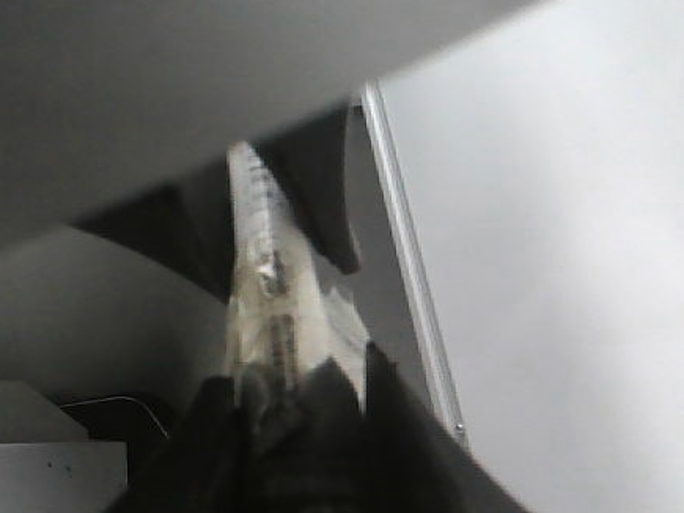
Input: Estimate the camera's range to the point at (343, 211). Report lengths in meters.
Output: 0.137 m
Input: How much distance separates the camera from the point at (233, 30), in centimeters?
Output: 5.6 cm
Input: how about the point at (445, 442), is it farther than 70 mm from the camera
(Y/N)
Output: Y
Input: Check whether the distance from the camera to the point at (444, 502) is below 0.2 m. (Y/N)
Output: Y
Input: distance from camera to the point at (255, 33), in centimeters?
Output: 5.7 cm
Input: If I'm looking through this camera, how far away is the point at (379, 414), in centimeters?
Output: 9.8 cm
